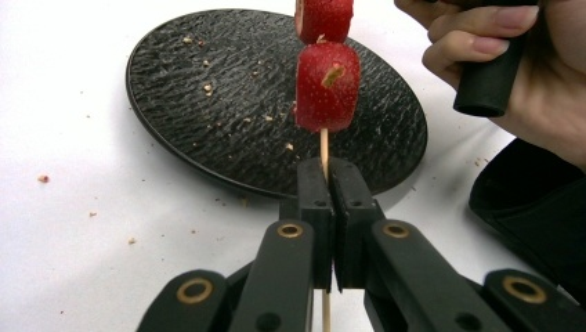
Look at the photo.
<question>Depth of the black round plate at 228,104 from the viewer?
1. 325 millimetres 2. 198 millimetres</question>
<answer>2</answer>
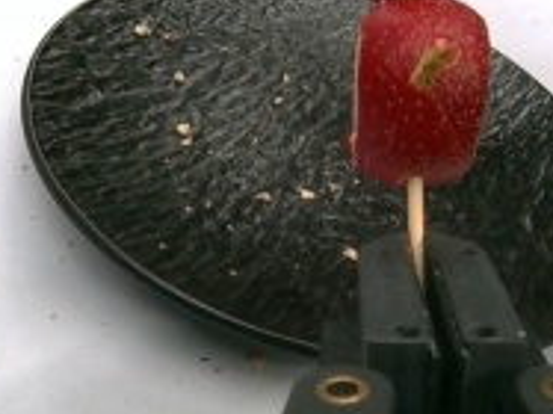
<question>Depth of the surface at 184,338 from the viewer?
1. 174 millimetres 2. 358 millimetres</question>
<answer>1</answer>
